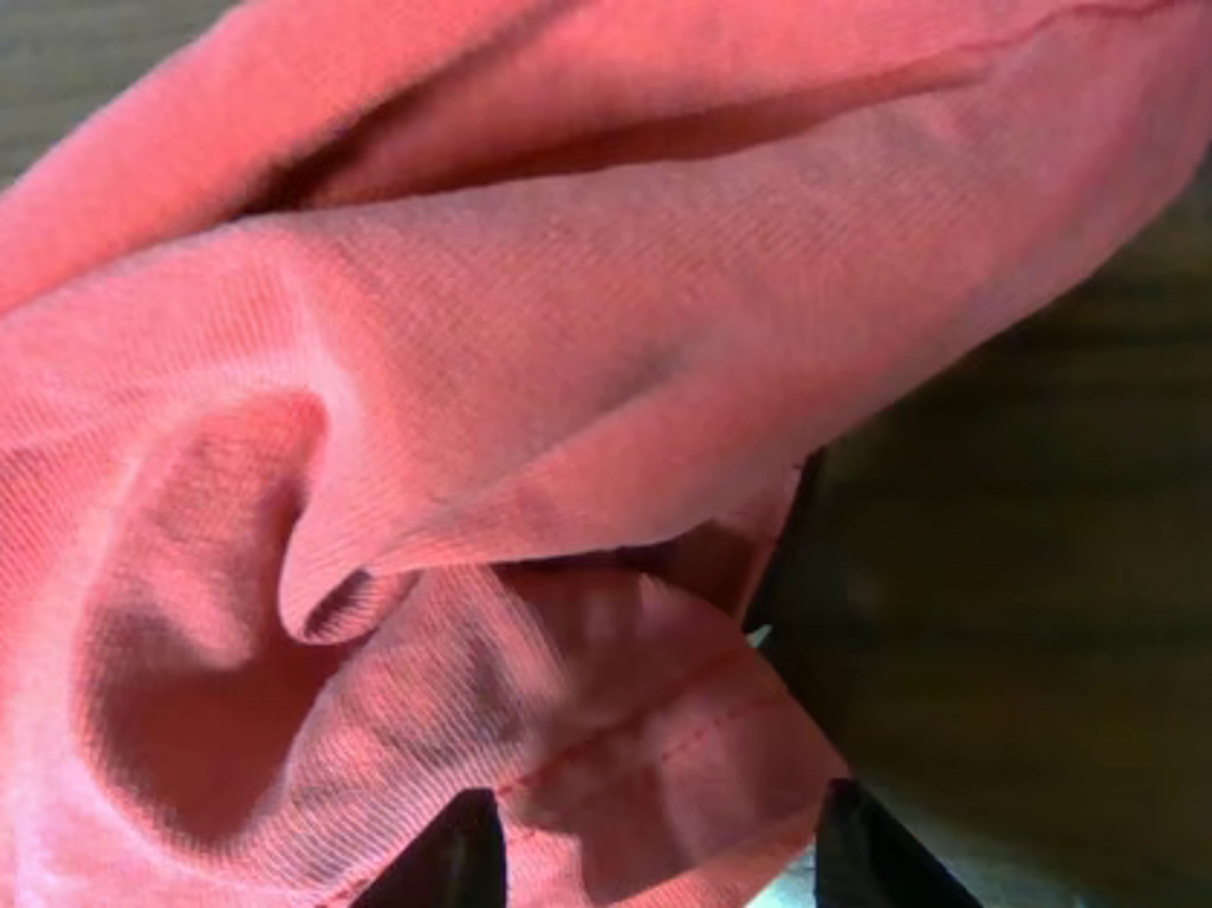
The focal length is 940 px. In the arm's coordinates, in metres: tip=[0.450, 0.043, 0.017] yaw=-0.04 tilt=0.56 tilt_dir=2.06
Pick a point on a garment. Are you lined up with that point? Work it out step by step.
Garment: at (420, 316)
Spot straight below the gripper: (675, 837)
Gap right in the picture ≈ -0.015 m
Gap up in the picture ≈ 0.051 m
Picture right, in the arm's axes = (cos(yaw), sin(yaw)) = (cos(-0.04), sin(-0.04)) = (0.999, -0.040)
Picture up, in the arm's axes = (-sin(yaw), cos(yaw)) = (0.040, 0.999)
Move = gap right × picture right + gap up × picture up = -0.015 × (0.999, -0.040) + 0.051 × (0.040, 0.999) = (-0.013, 0.052) m
Target = tip + move = (0.450, 0.043) + (-0.013, 0.052) = (0.437, 0.095) m
Distance to move = √((-0.013)² + 0.052²) = 0.054 m
Lined up (within 0.02 m)? 0.054 ≥ 0.02, so no
